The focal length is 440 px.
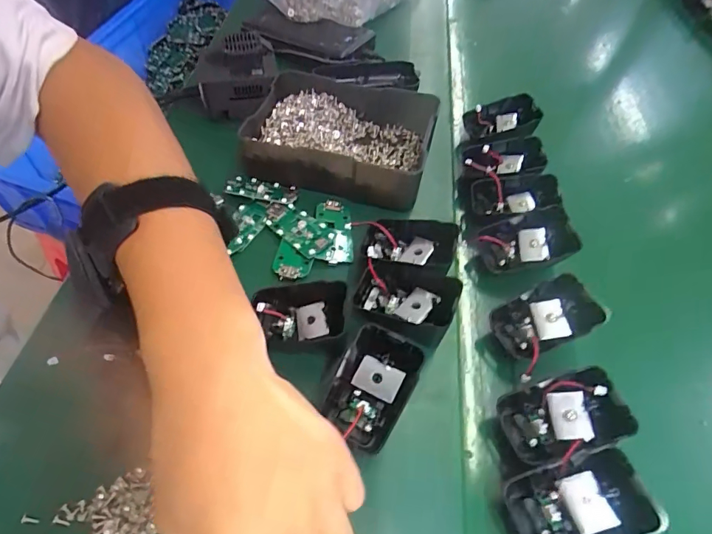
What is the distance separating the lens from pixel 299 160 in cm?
37.4

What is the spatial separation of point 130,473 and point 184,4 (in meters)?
0.938

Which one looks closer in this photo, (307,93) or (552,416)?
(552,416)

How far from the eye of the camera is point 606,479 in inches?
9.94

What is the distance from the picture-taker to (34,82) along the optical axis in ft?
0.753

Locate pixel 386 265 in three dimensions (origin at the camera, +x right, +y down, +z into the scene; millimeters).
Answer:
(22, -1, 322)

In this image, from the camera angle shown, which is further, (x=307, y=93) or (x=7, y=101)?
(x=307, y=93)

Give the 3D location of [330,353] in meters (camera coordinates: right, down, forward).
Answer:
(-0.018, 0.060, 0.304)

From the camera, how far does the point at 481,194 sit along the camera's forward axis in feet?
1.327

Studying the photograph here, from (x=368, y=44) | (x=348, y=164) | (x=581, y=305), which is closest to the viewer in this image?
(x=581, y=305)

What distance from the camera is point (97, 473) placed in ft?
0.800

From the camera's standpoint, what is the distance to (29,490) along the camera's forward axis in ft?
0.779

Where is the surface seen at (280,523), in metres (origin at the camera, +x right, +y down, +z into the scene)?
(-0.030, 0.100, 0.171)

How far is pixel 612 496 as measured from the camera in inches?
9.76

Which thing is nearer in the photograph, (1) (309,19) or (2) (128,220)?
(2) (128,220)

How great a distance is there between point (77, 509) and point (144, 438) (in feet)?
0.158

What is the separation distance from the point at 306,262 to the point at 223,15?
2.391 ft

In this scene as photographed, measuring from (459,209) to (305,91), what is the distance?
0.607 feet

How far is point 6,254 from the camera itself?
0.674 m

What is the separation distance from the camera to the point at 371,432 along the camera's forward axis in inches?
10.43

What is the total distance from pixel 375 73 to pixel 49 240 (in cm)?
59.1

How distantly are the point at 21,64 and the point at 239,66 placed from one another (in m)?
0.230

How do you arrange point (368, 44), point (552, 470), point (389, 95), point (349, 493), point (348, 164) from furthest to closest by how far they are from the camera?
point (368, 44) > point (389, 95) > point (348, 164) > point (552, 470) > point (349, 493)
